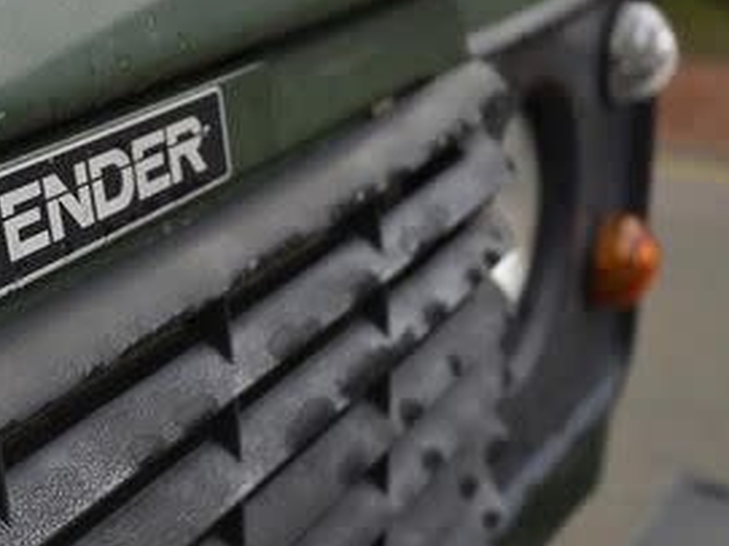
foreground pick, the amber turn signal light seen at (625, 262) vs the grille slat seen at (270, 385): grille slat
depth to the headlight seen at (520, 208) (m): 1.80
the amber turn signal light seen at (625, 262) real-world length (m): 0.07
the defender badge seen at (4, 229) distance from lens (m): 1.20
